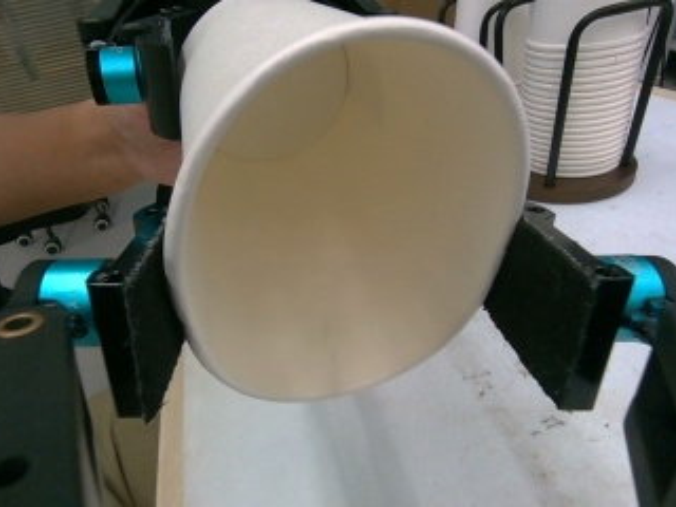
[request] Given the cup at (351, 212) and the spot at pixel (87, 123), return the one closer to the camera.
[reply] the cup at (351, 212)
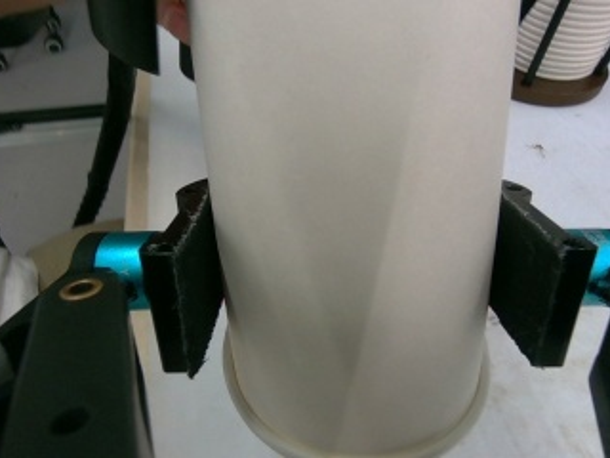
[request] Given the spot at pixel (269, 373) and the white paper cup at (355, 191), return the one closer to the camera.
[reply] the white paper cup at (355, 191)
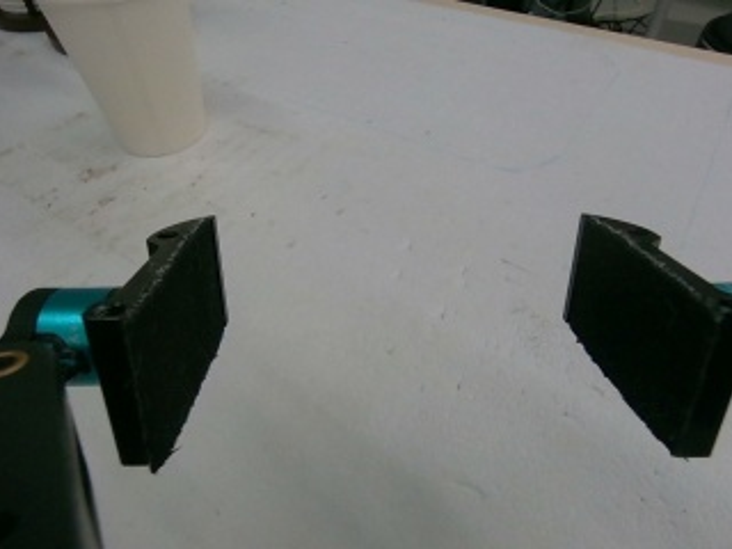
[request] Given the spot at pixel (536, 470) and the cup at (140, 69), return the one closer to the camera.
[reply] the spot at pixel (536, 470)
